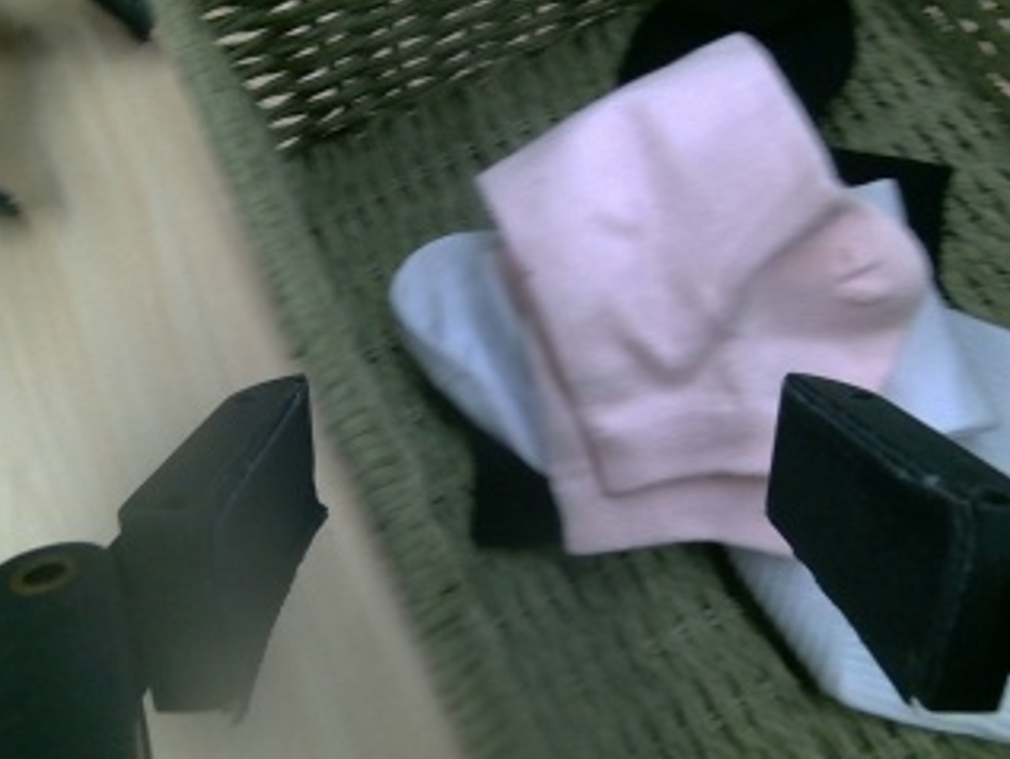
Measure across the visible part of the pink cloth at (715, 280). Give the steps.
Actual span ≈ 12.7 cm
Edges: (665, 72), (781, 550)
Apparent span = √((781 − 665)² + (550 − 72)²) = 492 px
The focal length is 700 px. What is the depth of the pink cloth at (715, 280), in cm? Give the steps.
Depth = focal length × actual span / apparent span = 700 × 12.7 / 492 = 18.1 cm
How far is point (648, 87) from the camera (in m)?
0.173
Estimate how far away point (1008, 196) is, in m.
0.239
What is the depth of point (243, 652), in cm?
7.5
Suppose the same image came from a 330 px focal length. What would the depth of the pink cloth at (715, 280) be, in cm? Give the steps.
Depth = focal length × actual span / apparent span = 330 × 12.7 / 492 = 8.5 cm
